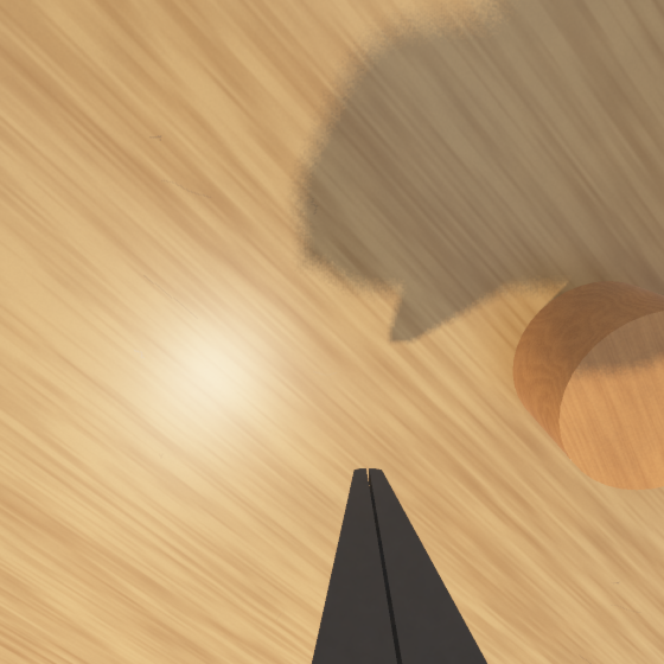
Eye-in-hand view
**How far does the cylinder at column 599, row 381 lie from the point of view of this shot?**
Around 0.131 m.

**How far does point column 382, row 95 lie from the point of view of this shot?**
Around 0.137 m.

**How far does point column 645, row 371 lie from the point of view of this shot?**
Around 0.131 m.

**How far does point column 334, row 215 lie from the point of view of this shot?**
Around 0.147 m.

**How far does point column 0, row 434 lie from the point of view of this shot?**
Around 0.167 m.

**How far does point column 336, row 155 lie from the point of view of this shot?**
Around 0.142 m.

